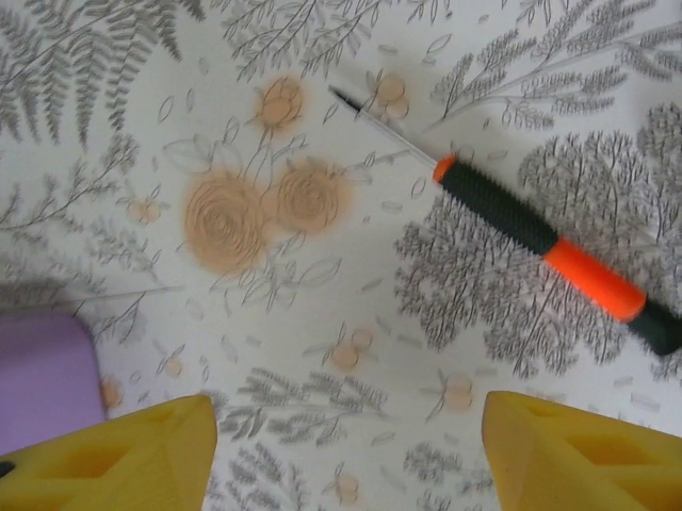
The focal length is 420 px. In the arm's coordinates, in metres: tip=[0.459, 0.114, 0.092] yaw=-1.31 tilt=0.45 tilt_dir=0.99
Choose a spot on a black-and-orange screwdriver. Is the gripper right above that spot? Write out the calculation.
Black-and-orange screwdriver: pixel (647, 318)
Spot straight below the gripper: (405, 325)
Offset right in the image ≈ 0.078 m
Offset up in the image ≈ 0.010 m
Image right, in the arm's axes = (cos(yaw), sin(yaw)) = (cos(-1.31), sin(-1.31)) = (0.258, -0.966)
Image up, in the arm's axes = (-sin(yaw), cos(yaw)) = (0.966, 0.258)
Move = offset right × image right + offset up × image up = 0.078 × (0.258, -0.966) + 0.010 × (0.966, 0.258) = (0.030, -0.073) m
Target = tip + move = (0.459, 0.114) + (0.030, -0.073) = (0.489, 0.041) m
Distance to move = √(0.030² + (-0.073)²) = 0.079 m
Lined up (within 0.02 m)? 0.079 ≥ 0.02, so no
